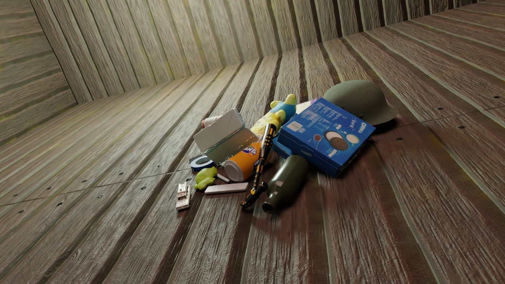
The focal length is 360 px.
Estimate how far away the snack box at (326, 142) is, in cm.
104.4
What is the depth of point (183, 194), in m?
1.033
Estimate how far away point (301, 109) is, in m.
1.389
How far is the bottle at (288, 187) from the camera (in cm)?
91.9
